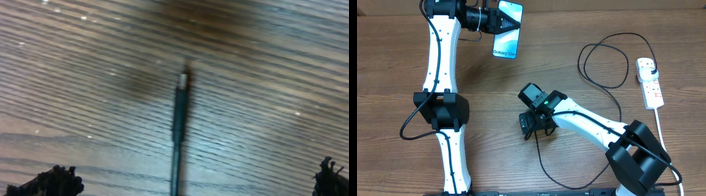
How far should the hand move laterally to line up with the charger seen at (176, 165)? No need to be exact.
=> Left: 1 cm.
From the tips of the fingers, how far forward along the approach axis is the charger seen at (176, 165)? No need to be exact.
=> 4 cm.
